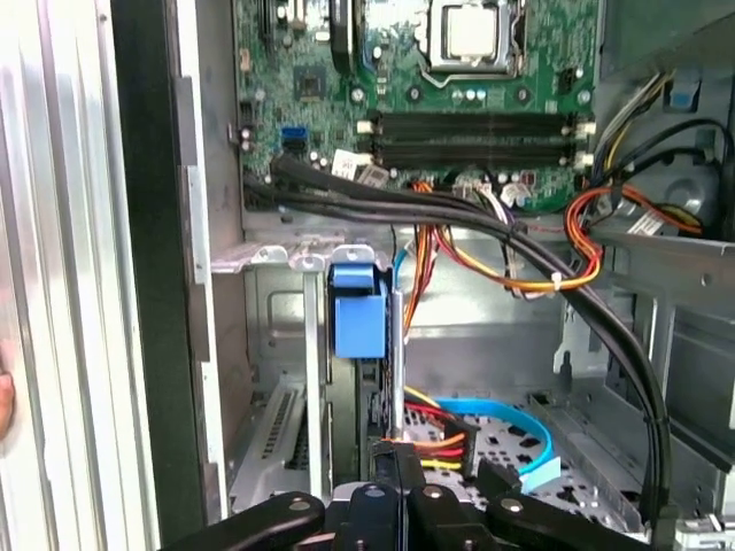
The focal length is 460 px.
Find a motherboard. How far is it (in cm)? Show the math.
Position in the image: (386, 92)
Edge pixels: (240, 106), (590, 106)
Span in the image = 590 − 240 = 350 px
Physical span ≈ 24.4 cm
Distance from the camera = focal length × physical span / span in the image = 460 × 24.4 / 350 = 32.1 cm
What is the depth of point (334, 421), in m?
0.21
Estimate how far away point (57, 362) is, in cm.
35.6
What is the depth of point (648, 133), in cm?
32.9
